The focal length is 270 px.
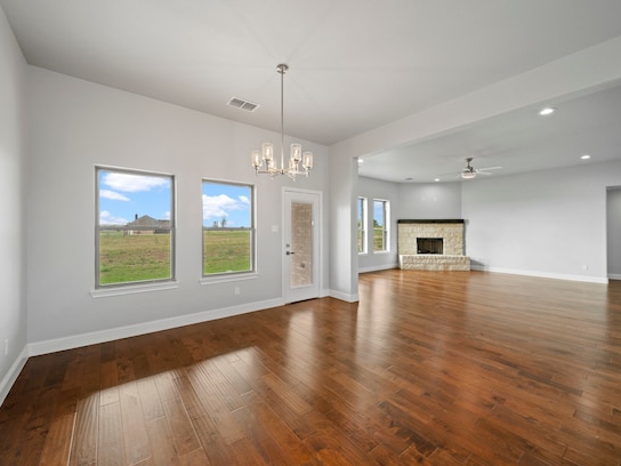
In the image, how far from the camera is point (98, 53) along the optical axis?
258 cm

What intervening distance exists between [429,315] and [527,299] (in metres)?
2.54

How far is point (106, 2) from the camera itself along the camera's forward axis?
2010 millimetres

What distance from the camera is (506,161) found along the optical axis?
270 inches

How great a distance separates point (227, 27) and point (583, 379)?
4453mm

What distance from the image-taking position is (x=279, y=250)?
187 inches

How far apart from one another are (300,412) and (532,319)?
406 cm

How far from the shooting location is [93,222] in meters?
3.07

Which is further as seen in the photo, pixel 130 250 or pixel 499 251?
pixel 499 251

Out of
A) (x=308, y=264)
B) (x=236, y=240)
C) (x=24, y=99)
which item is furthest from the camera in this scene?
(x=308, y=264)

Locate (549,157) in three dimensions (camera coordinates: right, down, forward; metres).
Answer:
(5.56, -1.77, 6.46)

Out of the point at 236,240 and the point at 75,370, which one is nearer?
the point at 75,370

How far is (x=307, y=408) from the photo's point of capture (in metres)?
2.01

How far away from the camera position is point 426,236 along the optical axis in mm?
9717

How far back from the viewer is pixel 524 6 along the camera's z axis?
2.16m

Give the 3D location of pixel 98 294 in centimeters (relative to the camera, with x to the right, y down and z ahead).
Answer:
(-255, 73, 307)

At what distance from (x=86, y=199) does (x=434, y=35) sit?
406cm

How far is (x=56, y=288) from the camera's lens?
2833mm

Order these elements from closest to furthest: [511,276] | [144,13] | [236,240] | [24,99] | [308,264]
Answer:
[144,13] → [24,99] → [236,240] → [308,264] → [511,276]

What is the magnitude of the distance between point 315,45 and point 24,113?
303 cm

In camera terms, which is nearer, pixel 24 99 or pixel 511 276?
pixel 24 99

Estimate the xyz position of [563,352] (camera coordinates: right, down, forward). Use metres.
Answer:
(2.78, 1.32, 3.05)

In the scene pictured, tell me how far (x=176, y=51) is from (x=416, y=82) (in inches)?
105
